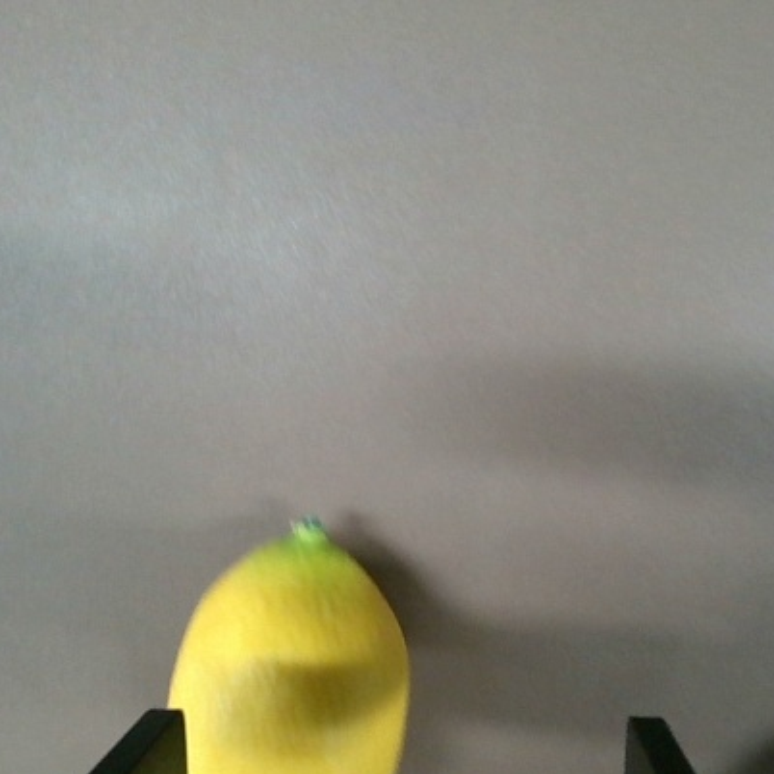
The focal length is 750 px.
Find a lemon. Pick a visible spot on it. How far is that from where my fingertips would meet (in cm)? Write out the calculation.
Where the fingertips would meet: pixel (407, 752), depth: about 16.4 cm
Lemon: pixel (289, 697), depth: about 17.5 cm
Forward = object depth - fingertip depth = 17.5 - 16.4 = 1.1 cm
Right of the fingertips: about -2.8 cm
Down from the fingertips: about -0.9 cm
Straight-line distance = sqrt(forward^2 + right^2 + down^2) = sqrt(1.1^2 + (-2.8)^2 + (-0.9)^2) = 3.1 cm
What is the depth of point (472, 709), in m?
0.234
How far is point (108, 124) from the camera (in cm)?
20.6
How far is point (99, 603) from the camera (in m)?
0.233
